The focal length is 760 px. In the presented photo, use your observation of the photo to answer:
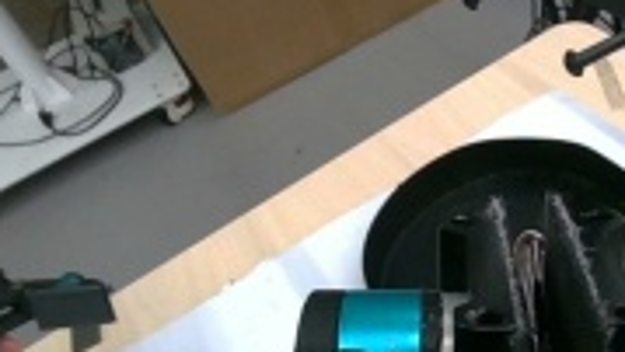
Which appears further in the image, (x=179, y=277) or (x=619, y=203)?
(x=179, y=277)

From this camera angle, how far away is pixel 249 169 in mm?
1756

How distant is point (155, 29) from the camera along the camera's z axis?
2.220 metres

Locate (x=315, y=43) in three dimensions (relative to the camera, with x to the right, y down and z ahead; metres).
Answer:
(0.017, -0.328, 1.949)

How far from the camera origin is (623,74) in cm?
52.1

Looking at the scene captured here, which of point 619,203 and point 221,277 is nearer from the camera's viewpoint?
point 619,203

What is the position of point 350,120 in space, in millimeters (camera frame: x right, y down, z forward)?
(93, -126, 1755)

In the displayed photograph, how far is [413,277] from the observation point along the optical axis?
1.456ft

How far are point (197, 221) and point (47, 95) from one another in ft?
2.171

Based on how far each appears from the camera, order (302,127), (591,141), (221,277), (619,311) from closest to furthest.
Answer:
(619,311), (591,141), (221,277), (302,127)

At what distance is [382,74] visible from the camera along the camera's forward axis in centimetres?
184.5

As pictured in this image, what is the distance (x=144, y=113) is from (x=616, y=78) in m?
1.561

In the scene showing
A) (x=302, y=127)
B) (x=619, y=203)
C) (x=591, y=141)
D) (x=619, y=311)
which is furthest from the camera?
(x=302, y=127)

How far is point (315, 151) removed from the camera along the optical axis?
5.622ft

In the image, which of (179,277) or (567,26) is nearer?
(179,277)

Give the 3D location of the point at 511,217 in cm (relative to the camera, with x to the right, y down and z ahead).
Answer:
(12.0, 2.5, 44.5)

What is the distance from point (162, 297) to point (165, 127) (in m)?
1.515

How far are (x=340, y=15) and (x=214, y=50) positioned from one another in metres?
0.318

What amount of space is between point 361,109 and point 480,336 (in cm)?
170.6

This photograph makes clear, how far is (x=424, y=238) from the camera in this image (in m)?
0.462

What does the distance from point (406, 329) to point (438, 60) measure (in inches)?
69.56

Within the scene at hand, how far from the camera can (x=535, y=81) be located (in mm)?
568

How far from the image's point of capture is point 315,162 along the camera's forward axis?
66.33 inches
